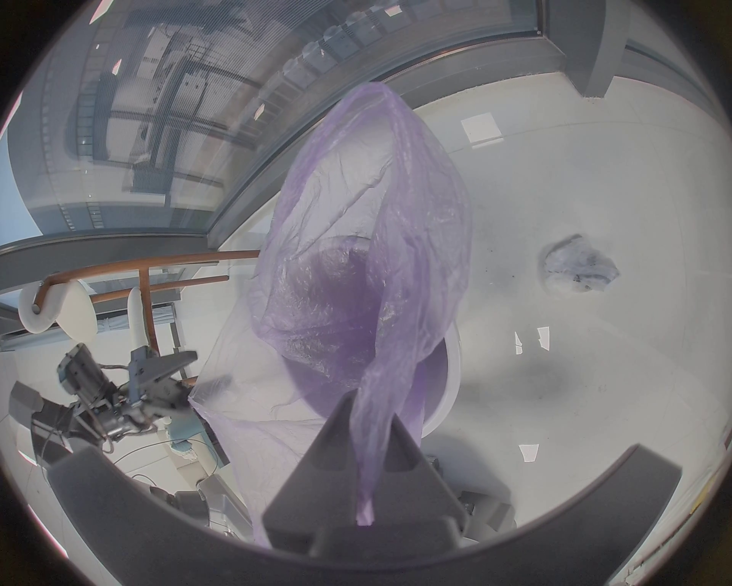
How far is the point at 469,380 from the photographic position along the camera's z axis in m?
0.339

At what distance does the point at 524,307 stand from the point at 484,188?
22.0cm

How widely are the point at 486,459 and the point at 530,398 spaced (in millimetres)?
182

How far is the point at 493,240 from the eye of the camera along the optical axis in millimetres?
300

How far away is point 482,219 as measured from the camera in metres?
0.306

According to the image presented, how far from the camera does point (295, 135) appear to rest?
432 millimetres

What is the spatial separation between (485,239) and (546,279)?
125mm

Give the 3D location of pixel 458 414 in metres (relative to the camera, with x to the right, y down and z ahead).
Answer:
(0.198, 0.252, 0.352)

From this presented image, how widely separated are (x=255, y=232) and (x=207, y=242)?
16.27 inches

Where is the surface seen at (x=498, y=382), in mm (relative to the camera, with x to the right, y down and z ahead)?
(252, 165, 309)

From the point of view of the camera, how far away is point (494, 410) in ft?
1.022

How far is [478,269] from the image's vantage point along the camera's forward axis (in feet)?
1.055

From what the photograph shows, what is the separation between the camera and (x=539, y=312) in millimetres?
267

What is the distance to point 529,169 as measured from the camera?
0.798ft

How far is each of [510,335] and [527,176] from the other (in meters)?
0.283

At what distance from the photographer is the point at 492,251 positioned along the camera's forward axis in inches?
12.01

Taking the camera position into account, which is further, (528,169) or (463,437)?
(463,437)

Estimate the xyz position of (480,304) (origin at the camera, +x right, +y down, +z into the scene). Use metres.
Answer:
(0.209, 0.018, 0.325)

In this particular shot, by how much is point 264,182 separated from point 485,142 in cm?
59.4
